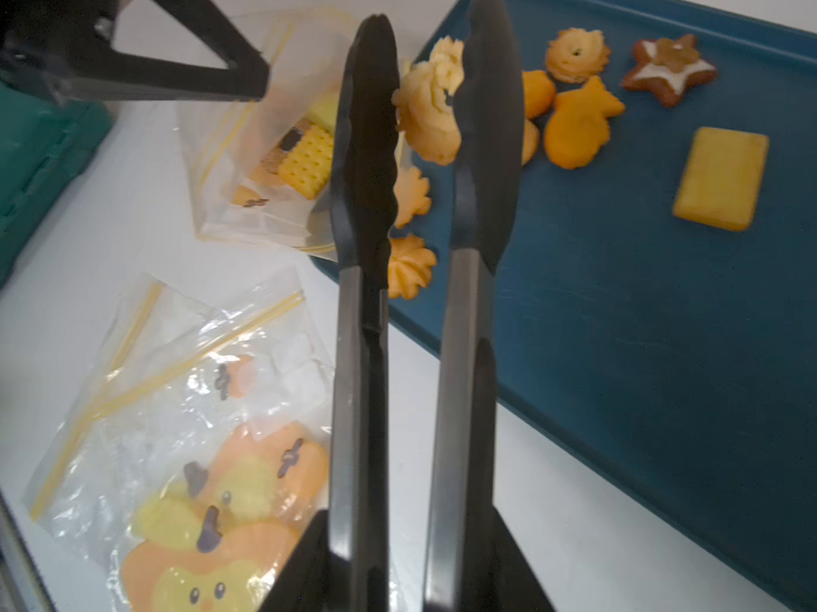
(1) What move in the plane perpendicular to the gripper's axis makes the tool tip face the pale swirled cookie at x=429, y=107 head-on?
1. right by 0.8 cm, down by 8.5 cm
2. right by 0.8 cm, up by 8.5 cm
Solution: 2
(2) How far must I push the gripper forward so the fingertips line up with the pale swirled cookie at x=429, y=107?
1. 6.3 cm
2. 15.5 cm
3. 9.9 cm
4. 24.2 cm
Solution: 1
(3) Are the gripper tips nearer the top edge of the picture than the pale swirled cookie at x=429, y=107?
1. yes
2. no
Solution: 2
